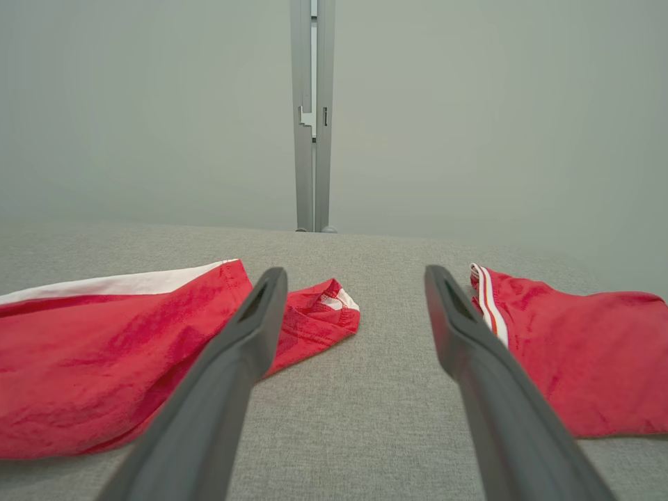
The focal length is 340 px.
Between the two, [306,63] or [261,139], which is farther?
[261,139]

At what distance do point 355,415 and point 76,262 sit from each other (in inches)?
13.66

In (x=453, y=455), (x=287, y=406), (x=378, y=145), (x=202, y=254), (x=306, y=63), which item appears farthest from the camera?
(x=378, y=145)

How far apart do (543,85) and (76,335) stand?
0.80 metres

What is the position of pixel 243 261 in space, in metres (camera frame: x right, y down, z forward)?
(-0.103, 0.012, 0.392)

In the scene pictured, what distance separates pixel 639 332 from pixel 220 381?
13.46 inches

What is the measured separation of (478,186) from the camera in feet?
2.41

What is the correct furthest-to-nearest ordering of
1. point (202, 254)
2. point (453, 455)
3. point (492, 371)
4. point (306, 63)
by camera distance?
point (306, 63), point (202, 254), point (453, 455), point (492, 371)

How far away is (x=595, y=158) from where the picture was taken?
0.69 meters

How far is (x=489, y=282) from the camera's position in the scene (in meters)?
0.32

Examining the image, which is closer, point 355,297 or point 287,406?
point 287,406

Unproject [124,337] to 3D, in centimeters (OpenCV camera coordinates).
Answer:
(-13.9, 5.8, 22.8)

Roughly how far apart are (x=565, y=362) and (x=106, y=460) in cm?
30.9

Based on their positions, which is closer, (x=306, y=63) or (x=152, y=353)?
(x=152, y=353)

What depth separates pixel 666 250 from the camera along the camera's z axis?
770mm

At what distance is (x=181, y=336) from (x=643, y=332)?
1.179 feet

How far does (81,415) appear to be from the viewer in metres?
0.19

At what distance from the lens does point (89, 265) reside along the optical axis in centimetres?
37.3

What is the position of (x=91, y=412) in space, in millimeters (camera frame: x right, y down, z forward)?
(-136, 91, 190)

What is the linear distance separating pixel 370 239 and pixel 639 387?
1.050 feet

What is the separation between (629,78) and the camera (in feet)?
2.02

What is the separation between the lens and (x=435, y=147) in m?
0.70

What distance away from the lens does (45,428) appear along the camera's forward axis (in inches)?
7.15
